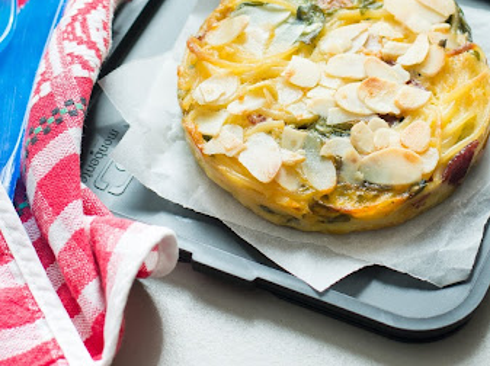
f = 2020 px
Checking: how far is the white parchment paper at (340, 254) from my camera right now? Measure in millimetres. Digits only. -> 624
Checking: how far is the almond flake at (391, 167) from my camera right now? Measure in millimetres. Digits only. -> 629
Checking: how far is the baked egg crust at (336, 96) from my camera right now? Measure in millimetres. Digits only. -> 649
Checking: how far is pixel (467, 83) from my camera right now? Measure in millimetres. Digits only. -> 654
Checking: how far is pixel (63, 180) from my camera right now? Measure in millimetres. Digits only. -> 635
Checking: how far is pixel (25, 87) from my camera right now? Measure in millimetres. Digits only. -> 671
